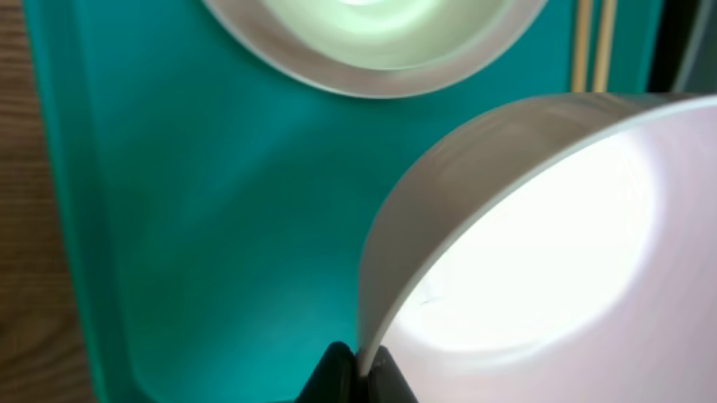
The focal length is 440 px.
Q: Say whether the spot at pixel (4, 396) is located less than 17 centimeters from the camera that shot this.
A: nope
Q: Estimate the distance that separates the spot at pixel (352, 297) and the spot at pixel (367, 33).
A: Around 14 centimeters.
Q: Let me know the depth of the spot at pixel (144, 155).
A: 21 centimeters.
